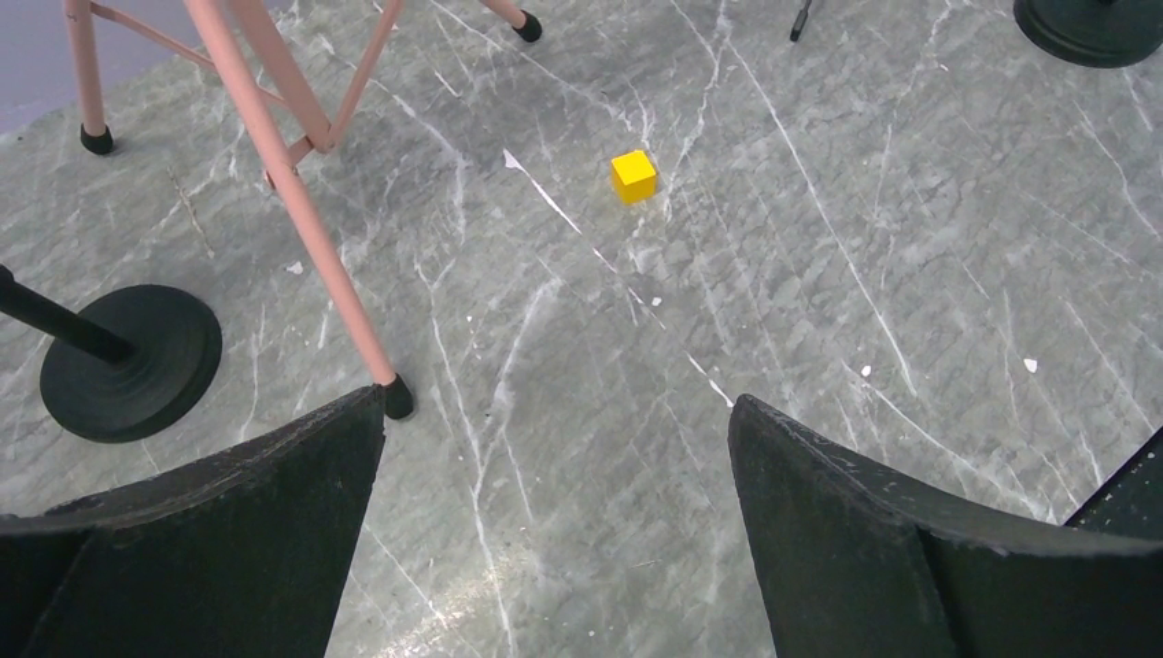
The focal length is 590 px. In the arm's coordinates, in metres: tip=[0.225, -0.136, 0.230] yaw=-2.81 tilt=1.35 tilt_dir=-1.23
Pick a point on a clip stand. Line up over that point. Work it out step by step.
Clip stand: pixel (135, 350)
Where the gripper would land: (579, 529)
Error right in the image ≈ -0.291 m
Error up in the image ≈ 0.104 m
Image right, in the arm's axes = (cos(yaw), sin(yaw)) = (cos(-2.81), sin(-2.81)) = (-0.946, -0.326)
Image up, in the arm's axes = (-sin(yaw), cos(yaw)) = (0.326, -0.946)
Move = error right × image right + error up × image up = -0.291 × (-0.946, -0.326) + 0.104 × (0.326, -0.946) = (0.309, -0.004) m
Target = tip + move = (0.225, -0.136) + (0.309, -0.004) = (0.534, -0.140) m
Distance to move = √(0.309² + (-0.004)²) = 0.309 m
Lined up before moving (within 0.02 m)? 0.309 ≥ 0.02, so no
